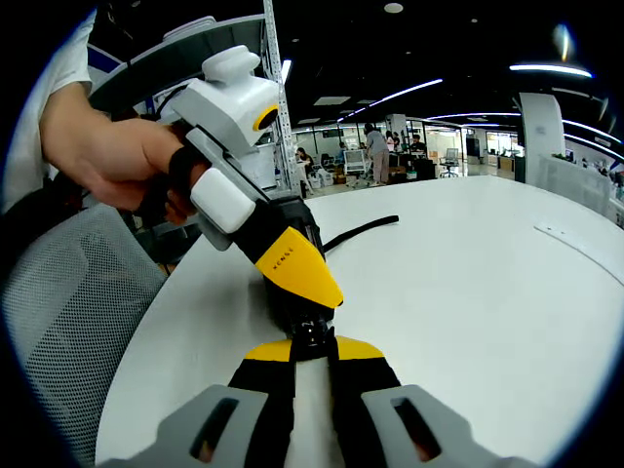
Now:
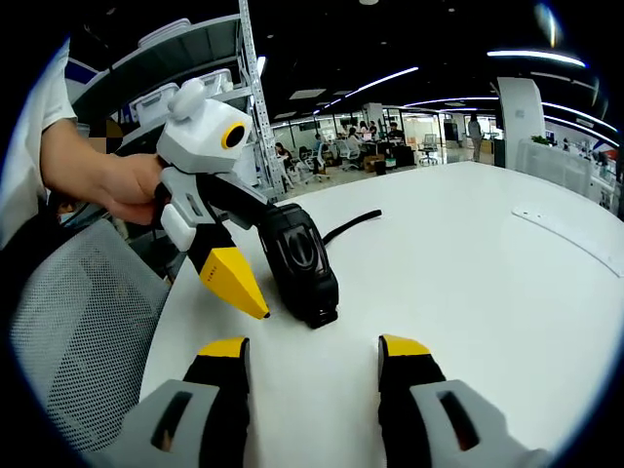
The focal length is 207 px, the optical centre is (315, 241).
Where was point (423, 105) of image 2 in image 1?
[446, 119]
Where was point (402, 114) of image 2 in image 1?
[425, 127]
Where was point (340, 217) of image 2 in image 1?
[354, 221]
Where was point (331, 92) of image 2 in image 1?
[356, 100]
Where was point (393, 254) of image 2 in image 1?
[406, 262]
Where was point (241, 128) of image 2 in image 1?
moved
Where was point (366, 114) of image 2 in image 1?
[389, 125]
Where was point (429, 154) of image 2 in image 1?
[450, 169]
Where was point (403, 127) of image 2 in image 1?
[425, 140]
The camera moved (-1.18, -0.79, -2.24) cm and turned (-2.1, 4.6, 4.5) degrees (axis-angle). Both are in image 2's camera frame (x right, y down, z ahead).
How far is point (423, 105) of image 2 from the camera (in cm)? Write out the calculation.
Match in image 1: (446, 119)
Lens distortion: too large to triangulate
Depth: about 473.4 cm
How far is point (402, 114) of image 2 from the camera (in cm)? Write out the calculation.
Match in image 1: (425, 127)
Lens distortion: too large to triangulate
Depth: about 495.1 cm
